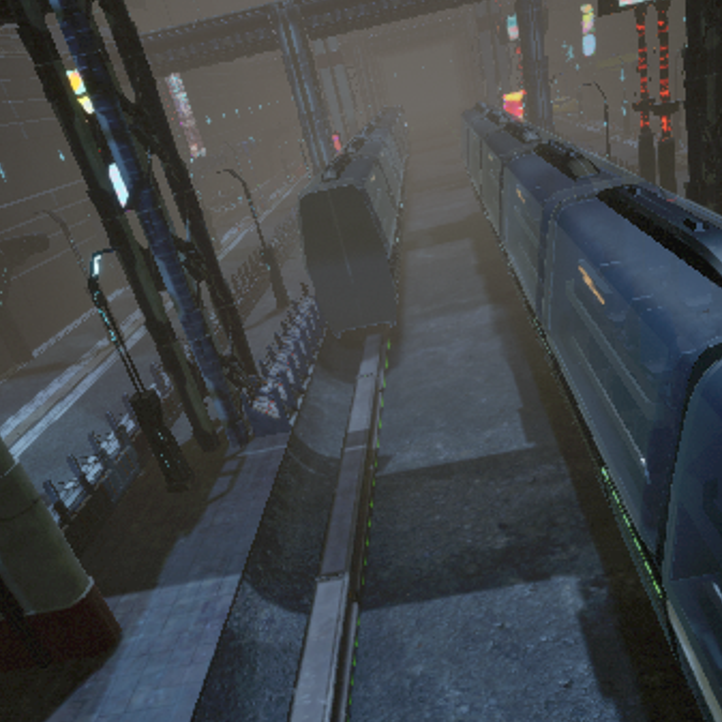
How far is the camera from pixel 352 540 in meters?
13.7

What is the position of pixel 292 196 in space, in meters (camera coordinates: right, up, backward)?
(-5.73, 14.36, -66.67)

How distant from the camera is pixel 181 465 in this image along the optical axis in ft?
55.4

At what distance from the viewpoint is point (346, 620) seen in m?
11.8

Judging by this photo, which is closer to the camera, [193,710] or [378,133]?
[193,710]

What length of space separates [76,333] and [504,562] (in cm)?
2831

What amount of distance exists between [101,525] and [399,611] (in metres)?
7.74

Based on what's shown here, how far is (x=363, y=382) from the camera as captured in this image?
71.0ft

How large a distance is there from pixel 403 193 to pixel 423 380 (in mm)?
22544

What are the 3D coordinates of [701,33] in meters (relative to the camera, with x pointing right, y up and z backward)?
(8.02, 7.52, -16.53)

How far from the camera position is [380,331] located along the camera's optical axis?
85.0 feet

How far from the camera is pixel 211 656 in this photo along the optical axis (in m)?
11.1

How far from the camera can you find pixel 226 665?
11.2m

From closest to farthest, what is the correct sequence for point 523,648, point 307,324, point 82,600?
point 523,648, point 82,600, point 307,324

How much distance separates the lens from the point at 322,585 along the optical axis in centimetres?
1262

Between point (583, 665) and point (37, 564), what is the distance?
880 centimetres

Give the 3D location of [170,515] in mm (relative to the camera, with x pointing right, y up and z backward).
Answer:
(-4303, -3621, -16018)

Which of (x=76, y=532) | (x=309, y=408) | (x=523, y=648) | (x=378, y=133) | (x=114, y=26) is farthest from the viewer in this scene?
(x=378, y=133)

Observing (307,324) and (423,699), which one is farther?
(307,324)

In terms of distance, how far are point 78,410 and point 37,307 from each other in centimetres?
1308

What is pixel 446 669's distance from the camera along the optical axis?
10.8 meters

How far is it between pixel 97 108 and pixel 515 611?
1315 cm

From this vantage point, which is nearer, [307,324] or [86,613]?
[86,613]
